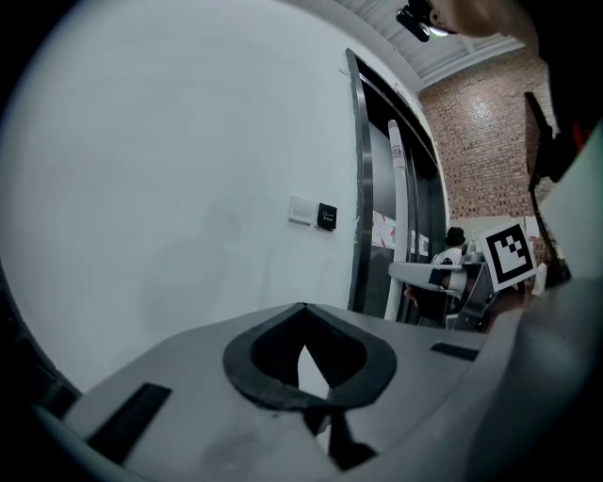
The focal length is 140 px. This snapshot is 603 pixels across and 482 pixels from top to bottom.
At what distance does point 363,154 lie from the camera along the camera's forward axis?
0.600 metres

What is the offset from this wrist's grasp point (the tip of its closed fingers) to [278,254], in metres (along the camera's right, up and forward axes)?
(-0.087, 0.006, 0.331)

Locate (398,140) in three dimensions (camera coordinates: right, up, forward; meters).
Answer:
(0.190, 0.199, 0.220)

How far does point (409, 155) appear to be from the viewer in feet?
4.463

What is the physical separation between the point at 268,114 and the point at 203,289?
2.062 feet

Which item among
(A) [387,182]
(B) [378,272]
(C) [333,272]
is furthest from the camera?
(A) [387,182]

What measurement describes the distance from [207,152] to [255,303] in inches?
18.77

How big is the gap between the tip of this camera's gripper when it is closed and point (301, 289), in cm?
38.4

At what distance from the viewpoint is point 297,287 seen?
0.468 metres

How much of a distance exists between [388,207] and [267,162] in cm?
107.6

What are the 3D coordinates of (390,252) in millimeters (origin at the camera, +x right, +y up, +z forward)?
(736, -112, 1094)

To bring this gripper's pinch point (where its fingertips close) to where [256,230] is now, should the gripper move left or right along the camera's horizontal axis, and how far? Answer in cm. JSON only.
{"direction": "left", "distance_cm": 14.7}

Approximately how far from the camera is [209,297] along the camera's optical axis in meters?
0.341

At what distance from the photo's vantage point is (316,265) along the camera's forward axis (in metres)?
0.505

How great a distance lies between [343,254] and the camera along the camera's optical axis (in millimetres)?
566

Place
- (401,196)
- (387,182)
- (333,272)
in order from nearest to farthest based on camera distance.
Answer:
(401,196), (333,272), (387,182)

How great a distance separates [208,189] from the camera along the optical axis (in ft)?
1.125

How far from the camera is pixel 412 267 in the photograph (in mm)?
151

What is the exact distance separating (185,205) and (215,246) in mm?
140

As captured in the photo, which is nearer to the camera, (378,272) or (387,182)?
(378,272)

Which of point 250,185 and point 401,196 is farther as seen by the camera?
point 250,185

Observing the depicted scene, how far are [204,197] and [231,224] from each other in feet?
0.353

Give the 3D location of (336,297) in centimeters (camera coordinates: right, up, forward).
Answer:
(13.6, -23.8, 54.7)

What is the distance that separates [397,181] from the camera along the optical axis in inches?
8.43

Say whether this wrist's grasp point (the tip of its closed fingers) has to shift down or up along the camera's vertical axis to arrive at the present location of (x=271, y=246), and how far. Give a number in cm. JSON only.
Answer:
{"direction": "up", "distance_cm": 3.3}

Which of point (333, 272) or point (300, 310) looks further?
point (333, 272)

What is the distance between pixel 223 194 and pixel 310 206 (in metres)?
0.284
